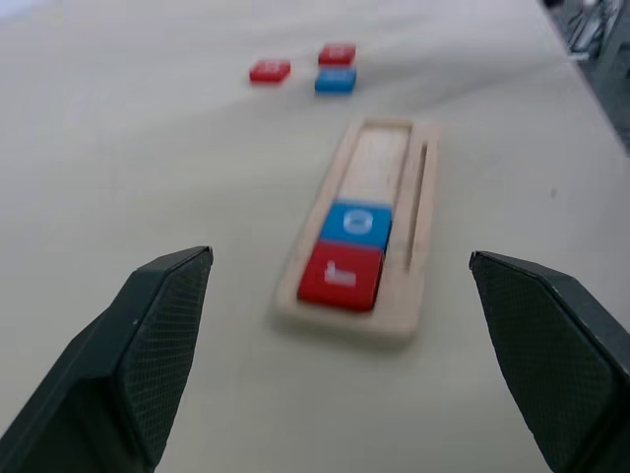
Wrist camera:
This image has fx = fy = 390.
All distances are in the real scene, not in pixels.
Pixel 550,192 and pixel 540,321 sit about 18.9 cm from each other.
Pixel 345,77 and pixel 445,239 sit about 20.1 cm from each other.
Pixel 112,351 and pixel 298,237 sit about 15.4 cm from each other.
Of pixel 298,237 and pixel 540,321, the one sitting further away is pixel 298,237.
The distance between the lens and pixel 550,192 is 23.0 cm.
